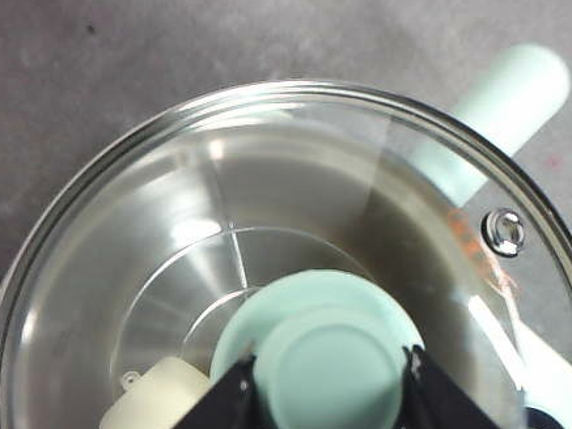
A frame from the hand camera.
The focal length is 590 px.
Where along the depth axis is the point at (337,377), counting from the camera? Reply in plain English. Answer: About 4.0 in.
which of the point at (139,425) and the point at (181,20) does the camera see from farther away
Reply in plain English. Answer: My answer is the point at (181,20).
Checking: how far is the point at (139,425) from the point at (567,403)? Reply in plain English. Answer: Approximately 7.5 in.
Can you measure the point at (536,196) to the point at (314,42)? Reply in plain English. Answer: About 7.9 in apart.
